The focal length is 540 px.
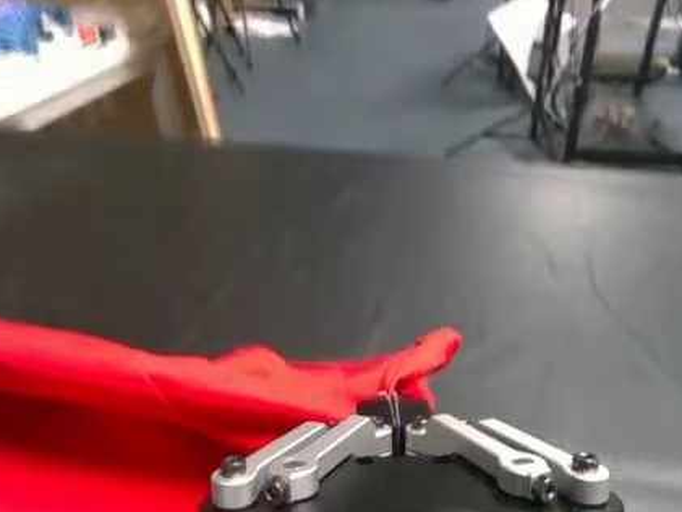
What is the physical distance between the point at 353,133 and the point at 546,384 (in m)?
2.468

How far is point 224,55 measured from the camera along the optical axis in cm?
352.5

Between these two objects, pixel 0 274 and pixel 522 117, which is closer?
pixel 0 274

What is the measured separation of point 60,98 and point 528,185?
2.641ft

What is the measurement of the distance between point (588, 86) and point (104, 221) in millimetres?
1938

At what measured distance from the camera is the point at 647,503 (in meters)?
0.247

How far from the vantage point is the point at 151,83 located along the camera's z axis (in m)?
1.237

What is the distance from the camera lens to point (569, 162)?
2.166 meters

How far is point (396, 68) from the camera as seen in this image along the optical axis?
3.497 metres

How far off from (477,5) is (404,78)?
209.4 centimetres

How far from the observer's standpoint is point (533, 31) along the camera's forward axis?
9.717ft

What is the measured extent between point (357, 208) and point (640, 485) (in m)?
0.315

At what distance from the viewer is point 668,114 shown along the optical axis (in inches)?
104.33

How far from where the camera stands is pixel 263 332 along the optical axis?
1.201 ft

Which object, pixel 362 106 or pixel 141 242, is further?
pixel 362 106

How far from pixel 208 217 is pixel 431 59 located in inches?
135.97

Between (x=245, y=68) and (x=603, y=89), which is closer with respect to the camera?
(x=603, y=89)

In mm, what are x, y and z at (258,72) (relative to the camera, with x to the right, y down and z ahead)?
(-534, -1194, 3563)

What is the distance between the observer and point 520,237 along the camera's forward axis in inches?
17.15

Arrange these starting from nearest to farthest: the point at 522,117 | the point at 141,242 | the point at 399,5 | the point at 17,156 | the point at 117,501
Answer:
the point at 117,501 < the point at 141,242 < the point at 17,156 < the point at 522,117 < the point at 399,5

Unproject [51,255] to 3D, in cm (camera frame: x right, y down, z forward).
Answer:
(-24.5, 0.0, 46.3)

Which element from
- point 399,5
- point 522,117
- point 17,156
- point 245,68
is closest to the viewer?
point 17,156

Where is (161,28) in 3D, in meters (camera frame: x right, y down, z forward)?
(-0.385, -0.488, 1.185)
